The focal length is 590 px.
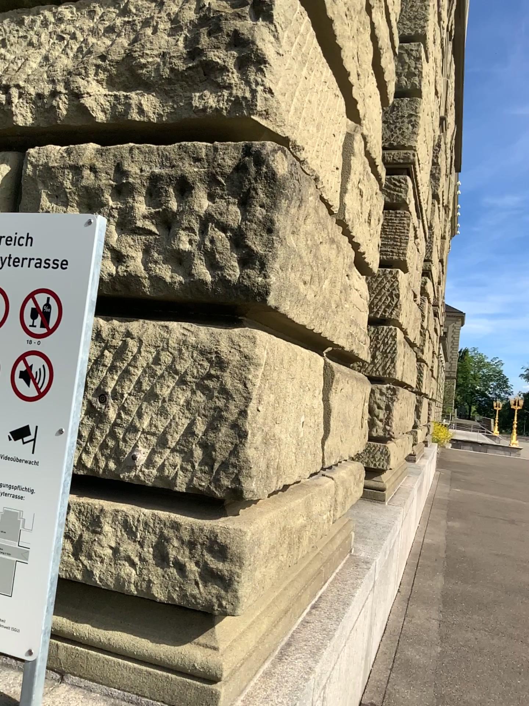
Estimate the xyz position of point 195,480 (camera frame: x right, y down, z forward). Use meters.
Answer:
(-0.18, 0.35, 1.52)

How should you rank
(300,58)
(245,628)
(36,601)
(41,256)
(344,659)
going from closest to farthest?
(36,601), (41,256), (245,628), (300,58), (344,659)

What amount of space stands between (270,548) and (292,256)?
2.96 ft

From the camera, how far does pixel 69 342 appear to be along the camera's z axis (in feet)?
4.85

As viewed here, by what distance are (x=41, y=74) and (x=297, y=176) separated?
2.91 feet

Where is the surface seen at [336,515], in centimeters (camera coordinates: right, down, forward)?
(33, 77, 265)

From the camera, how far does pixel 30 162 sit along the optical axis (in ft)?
5.96

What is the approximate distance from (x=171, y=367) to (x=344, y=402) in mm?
1402

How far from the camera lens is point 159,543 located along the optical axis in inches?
58.7

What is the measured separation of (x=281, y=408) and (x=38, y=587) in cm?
80

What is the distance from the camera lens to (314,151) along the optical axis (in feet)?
6.65

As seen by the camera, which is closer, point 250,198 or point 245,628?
point 250,198

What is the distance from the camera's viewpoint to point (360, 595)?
2543 millimetres

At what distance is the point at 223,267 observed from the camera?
155cm

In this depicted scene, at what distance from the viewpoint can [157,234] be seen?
162cm

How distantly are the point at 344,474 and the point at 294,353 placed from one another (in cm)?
107

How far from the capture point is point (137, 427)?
158 cm

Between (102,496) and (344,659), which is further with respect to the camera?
(344,659)

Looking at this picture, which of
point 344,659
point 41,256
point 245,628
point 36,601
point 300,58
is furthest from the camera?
point 344,659

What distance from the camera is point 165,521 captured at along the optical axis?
148 centimetres

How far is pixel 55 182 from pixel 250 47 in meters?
0.69

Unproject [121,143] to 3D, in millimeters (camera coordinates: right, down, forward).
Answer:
(-431, -611, 1781)

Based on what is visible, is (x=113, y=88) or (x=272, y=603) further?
(x=272, y=603)
